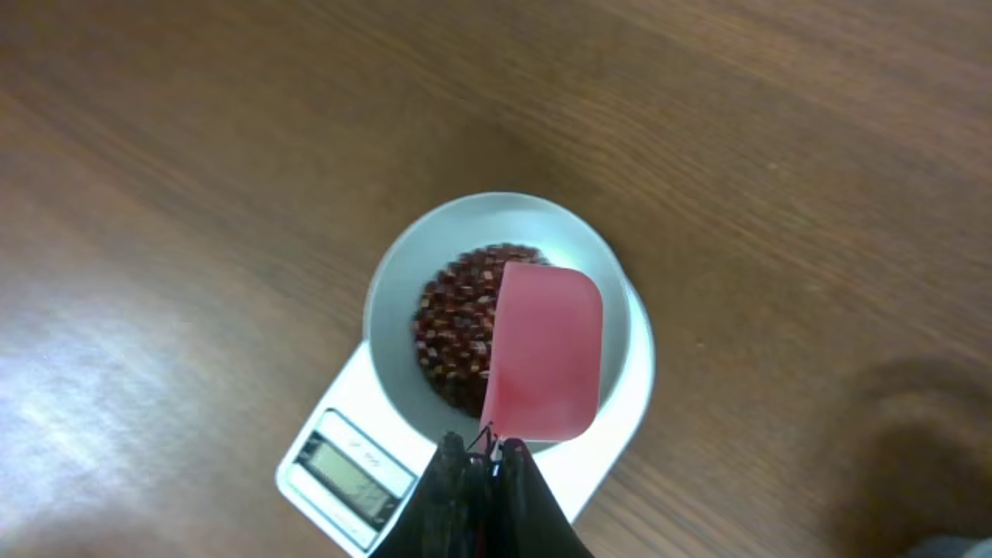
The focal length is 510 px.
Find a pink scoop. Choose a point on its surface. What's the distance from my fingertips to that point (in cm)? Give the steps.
Where the fingertips would meet: pixel (490, 462), depth ≈ 9.5 cm
Pink scoop: pixel (543, 392), depth ≈ 10.5 cm
Forward = object depth − fingertip depth = 10.5 − 9.5 = 1.0 cm
Right of the fingertips ≈ 1.1 cm
Down from the fingertips ≈ -1.1 cm
Straight-line distance = √(forward² + right² + down²) = √(1.0² + 1.1² + (-1.1)²) = 1.8 cm
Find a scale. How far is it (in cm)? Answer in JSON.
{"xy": [360, 454], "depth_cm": 29.0}
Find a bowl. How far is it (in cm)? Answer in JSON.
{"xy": [498, 217], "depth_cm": 24.9}
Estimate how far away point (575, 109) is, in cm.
32.9
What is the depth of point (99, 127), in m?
0.385
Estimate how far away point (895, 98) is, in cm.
30.0
